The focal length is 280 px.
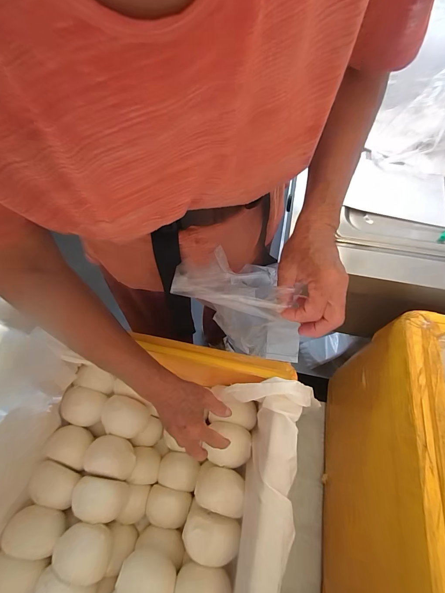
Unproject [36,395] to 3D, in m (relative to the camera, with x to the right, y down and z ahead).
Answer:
(-0.281, 0.149, 0.409)

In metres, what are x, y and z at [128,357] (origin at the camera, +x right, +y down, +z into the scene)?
(-0.115, 0.076, 0.337)

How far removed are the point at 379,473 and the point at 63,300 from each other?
1.478ft

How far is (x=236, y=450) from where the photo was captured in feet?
1.593

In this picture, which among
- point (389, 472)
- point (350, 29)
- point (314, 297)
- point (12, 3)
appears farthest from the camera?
point (389, 472)

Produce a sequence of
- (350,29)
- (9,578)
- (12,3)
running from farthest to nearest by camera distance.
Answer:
(9,578) > (350,29) > (12,3)

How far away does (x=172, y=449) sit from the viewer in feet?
1.758

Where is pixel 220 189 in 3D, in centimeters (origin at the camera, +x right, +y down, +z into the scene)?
(-0.2, -9.5, 25.3)

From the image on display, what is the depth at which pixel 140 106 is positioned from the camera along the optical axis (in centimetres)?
17.5

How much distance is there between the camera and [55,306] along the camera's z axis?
287 millimetres

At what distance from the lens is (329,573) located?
484 millimetres

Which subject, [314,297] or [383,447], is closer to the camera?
[314,297]

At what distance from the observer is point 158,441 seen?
1.898 ft

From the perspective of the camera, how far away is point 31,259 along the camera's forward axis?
0.877 feet

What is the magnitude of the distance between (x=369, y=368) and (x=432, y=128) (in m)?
0.456

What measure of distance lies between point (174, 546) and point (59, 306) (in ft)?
1.527

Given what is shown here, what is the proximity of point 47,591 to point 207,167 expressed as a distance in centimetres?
59.5

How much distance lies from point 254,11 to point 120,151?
10.9 cm

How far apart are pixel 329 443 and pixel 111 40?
691mm

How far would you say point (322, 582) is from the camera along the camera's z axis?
0.498m

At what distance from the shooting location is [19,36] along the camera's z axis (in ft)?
0.442

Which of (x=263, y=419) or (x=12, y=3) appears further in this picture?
(x=263, y=419)

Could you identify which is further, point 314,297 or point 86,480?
point 86,480
